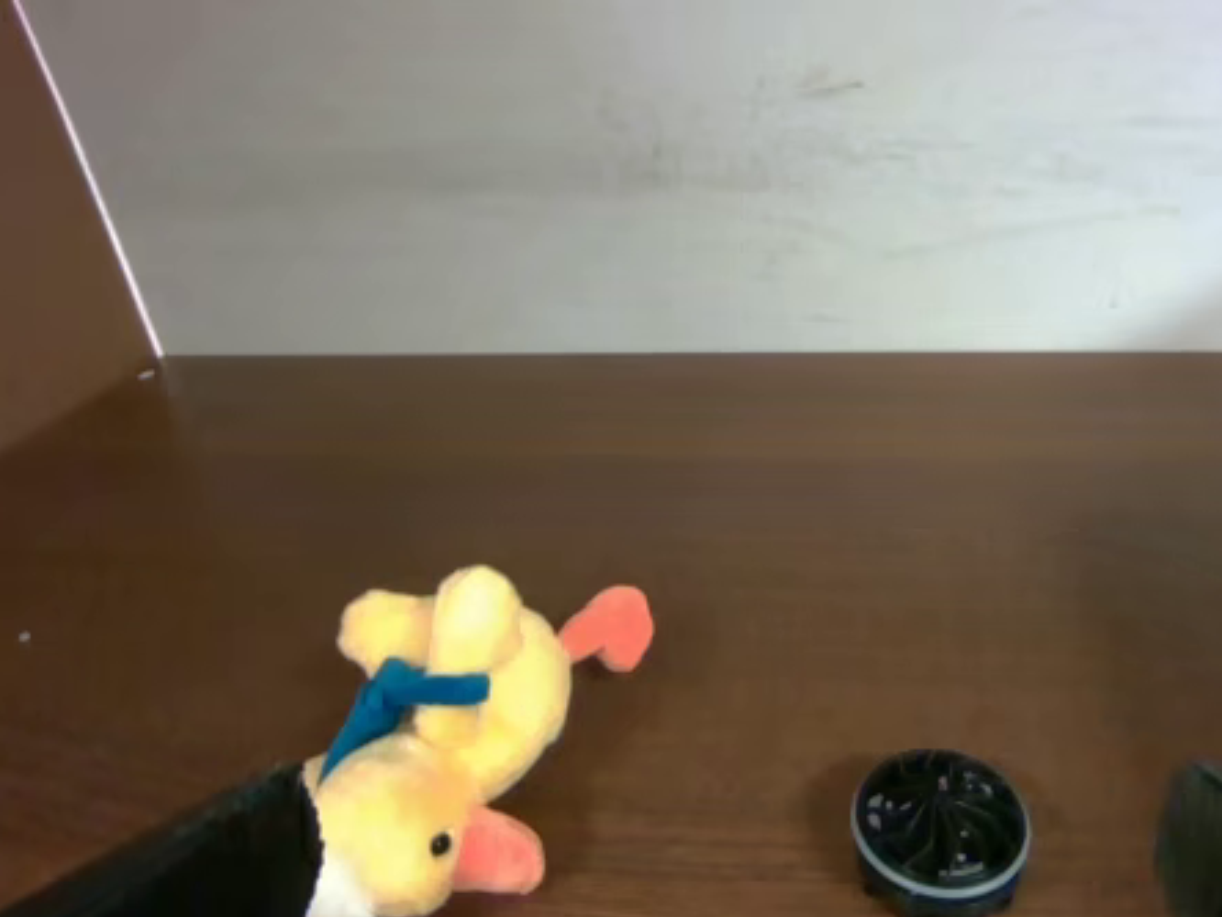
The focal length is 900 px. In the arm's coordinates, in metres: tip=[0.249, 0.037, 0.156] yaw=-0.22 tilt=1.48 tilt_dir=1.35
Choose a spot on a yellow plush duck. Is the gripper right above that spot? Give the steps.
Yellow plush duck: at (461, 656)
Where the gripper would land: below the image
Error right in the image ≈ -0.092 m
Error up in the image ≈ 0.146 m
Image right, in the arm's axes = (cos(yaw), sin(yaw)) = (cos(-0.22), sin(-0.22)) = (0.976, -0.218)
Image up, in the arm's axes = (-sin(yaw), cos(yaw)) = (0.218, 0.976)
Move = error right · image right + error up · image up = -0.092 · (0.976, -0.218) + 0.146 · (0.218, 0.976) = (-0.058, 0.163) m
New position = tip + move = (0.249, 0.037) + (-0.058, 0.163) = (0.191, 0.200) m
Distance to move = √((-0.058)² + 0.163²) = 0.173 m
Lined up (within 0.02 m)? 0.173 ≥ 0.02, so no
